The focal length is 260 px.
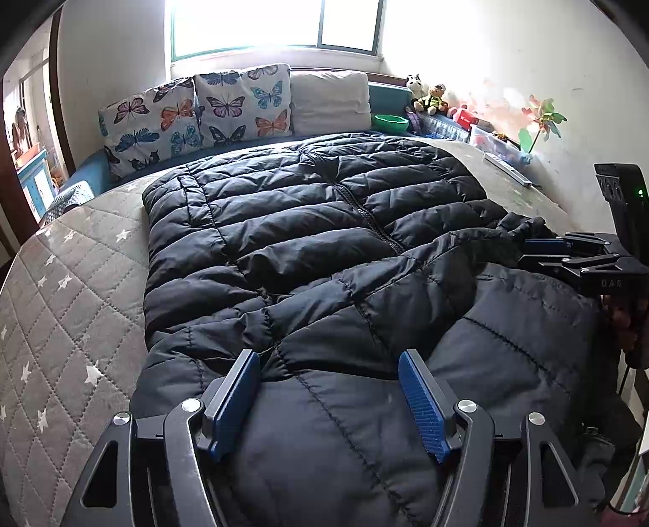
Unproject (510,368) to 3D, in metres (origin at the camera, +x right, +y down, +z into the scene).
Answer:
(0.096, 0.052, 0.100)

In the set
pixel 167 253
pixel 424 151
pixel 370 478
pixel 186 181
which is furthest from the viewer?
pixel 424 151

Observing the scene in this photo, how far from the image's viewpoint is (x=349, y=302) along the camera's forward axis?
138 millimetres

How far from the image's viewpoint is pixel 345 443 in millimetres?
83

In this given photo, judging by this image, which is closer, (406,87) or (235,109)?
(235,109)

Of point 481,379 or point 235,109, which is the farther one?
point 235,109

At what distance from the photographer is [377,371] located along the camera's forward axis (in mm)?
117

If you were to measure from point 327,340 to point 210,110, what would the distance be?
4.753 ft

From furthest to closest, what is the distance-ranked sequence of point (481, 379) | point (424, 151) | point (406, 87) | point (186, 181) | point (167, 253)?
point (406, 87) → point (424, 151) → point (186, 181) → point (167, 253) → point (481, 379)

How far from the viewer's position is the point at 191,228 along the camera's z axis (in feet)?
0.61

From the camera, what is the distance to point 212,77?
1.02 metres

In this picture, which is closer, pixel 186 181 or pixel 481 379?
pixel 481 379

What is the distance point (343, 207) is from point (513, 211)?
0.33m

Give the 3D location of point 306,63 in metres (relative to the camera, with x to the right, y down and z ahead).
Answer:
(-0.158, -1.711, 1.707)

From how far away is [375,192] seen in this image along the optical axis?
25.5 centimetres

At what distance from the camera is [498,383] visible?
96 millimetres

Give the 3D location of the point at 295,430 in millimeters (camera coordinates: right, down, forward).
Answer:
(-12, 65, 85)

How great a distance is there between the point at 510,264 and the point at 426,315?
0.13 metres

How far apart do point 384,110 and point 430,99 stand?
0.40m

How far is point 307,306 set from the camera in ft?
0.45

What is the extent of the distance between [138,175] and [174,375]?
4.426 ft

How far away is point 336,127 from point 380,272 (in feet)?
5.11

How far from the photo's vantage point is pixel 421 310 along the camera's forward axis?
0.445 feet
